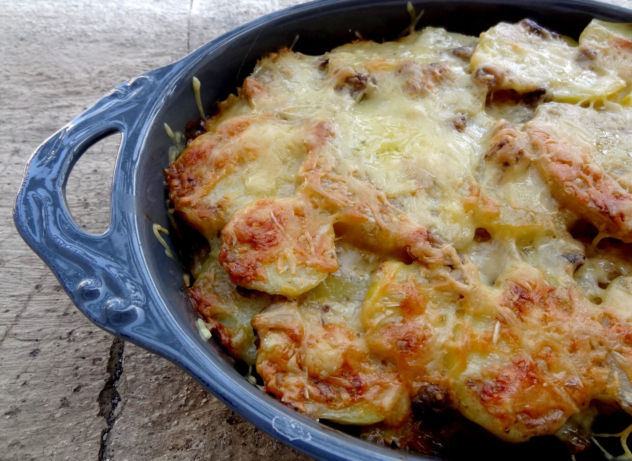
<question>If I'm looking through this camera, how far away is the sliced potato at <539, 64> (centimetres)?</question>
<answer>28.6 cm.</answer>
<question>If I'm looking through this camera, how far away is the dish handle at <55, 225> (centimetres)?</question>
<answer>22.2 cm.</answer>
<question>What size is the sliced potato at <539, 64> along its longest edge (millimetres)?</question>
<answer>68 mm.</answer>
